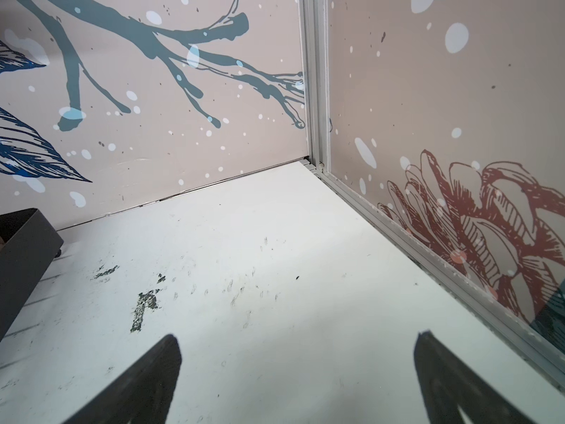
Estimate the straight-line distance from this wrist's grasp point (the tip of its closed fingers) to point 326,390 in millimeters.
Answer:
120

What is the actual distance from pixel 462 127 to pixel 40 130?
573mm

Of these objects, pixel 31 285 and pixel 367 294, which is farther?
pixel 31 285

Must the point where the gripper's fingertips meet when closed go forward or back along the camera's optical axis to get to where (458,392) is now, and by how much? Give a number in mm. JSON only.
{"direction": "back", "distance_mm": 31}

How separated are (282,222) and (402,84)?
0.230m

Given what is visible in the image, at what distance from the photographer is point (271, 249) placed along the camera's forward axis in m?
0.306

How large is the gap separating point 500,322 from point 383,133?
256 millimetres

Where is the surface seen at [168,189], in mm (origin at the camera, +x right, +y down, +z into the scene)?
(-222, -42, 482)

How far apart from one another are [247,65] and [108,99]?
22.9 centimetres

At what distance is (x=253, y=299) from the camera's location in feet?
0.829

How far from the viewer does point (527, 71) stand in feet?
0.570

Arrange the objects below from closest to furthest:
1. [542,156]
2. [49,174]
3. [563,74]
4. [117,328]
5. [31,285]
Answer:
[563,74] → [542,156] → [117,328] → [31,285] → [49,174]

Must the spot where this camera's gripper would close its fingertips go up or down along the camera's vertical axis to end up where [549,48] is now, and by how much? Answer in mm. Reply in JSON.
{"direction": "up", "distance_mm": 161}

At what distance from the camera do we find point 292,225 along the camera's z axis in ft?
1.105

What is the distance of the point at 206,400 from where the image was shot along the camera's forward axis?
0.189 metres

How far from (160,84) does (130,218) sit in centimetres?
21.1

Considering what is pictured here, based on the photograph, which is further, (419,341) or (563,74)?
(563,74)

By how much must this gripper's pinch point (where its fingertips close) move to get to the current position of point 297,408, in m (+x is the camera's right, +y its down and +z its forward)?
(0.006, 0.085, 0.080)

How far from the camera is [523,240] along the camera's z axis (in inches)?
8.42

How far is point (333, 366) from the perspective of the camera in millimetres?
192

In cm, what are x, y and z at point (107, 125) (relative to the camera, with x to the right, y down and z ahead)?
(-28.5, -13.2, 40.8)

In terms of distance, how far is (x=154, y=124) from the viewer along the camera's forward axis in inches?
16.84

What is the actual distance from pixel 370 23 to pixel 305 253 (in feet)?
0.965

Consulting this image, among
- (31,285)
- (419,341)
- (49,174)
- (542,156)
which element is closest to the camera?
(419,341)

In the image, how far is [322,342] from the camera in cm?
20.9

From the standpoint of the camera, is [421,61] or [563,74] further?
[421,61]

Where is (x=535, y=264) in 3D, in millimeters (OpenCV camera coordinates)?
(241, 46, 211)
